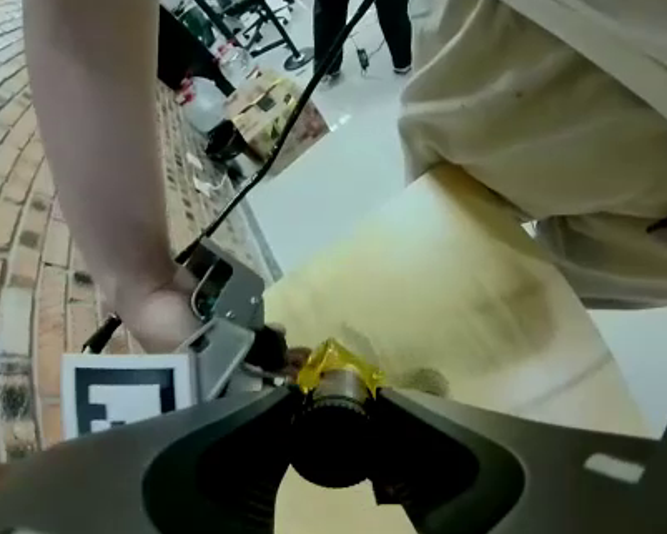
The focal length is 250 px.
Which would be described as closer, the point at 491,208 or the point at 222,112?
the point at 491,208

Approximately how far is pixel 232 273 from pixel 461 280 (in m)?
0.221

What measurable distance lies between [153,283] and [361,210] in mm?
1119

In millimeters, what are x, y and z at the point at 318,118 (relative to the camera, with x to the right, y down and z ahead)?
(-79, -809, 1255)

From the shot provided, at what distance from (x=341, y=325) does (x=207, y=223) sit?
84.2cm

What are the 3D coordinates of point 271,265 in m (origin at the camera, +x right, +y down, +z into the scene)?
(-0.299, -0.009, 1.198)

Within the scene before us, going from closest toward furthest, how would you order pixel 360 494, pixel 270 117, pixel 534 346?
pixel 534 346 → pixel 360 494 → pixel 270 117

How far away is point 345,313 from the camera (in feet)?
0.958

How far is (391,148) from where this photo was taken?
1.228m

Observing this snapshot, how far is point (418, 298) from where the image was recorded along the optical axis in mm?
263

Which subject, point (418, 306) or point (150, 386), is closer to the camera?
point (150, 386)

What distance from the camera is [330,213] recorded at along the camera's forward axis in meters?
1.244

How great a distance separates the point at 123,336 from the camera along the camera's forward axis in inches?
15.37

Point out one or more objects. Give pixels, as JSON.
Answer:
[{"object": "bottle", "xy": [335, 380]}]

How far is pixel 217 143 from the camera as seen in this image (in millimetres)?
1328

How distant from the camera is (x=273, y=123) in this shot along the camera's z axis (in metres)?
1.159

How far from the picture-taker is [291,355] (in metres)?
0.203

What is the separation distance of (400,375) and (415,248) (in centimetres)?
14.0
